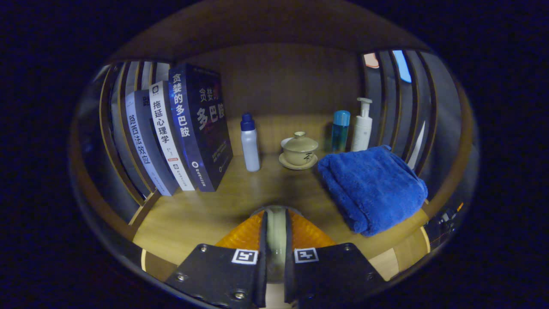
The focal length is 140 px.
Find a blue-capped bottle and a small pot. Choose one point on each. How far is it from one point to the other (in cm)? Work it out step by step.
Blue-capped bottle: at (342, 115), depth: about 27.3 cm
Small pot: at (300, 147), depth: about 28.5 cm
Difference across the image: about 12.7 cm
Depth difference = 28.5 - 27.3 = 1.2 cm
Total distance = sqrt(difference across the image^2 + depth difference^2) = sqrt(12.7^2 + 1.2^2) = 12.8 cm
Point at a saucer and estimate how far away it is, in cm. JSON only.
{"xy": [298, 168], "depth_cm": 30.3}
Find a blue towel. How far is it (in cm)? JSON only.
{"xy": [378, 190], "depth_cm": 15.8}
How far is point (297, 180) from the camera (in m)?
0.282
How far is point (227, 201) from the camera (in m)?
0.233
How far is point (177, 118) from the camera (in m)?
0.170
